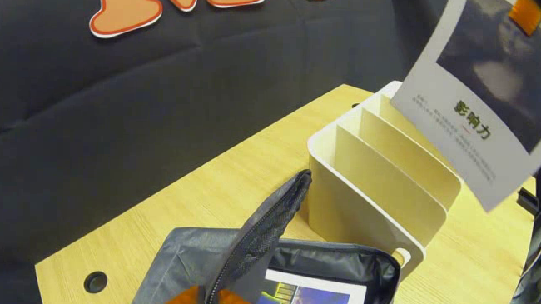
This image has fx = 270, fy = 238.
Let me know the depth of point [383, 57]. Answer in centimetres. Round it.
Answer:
~102 cm.
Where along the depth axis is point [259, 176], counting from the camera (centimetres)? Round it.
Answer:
~59 cm.
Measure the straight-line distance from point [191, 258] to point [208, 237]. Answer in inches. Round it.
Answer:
~2 in.
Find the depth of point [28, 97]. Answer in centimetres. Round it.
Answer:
~26 cm.
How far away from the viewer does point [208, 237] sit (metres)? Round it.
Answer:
~0.43 m.
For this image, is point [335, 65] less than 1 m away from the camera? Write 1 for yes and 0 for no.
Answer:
1
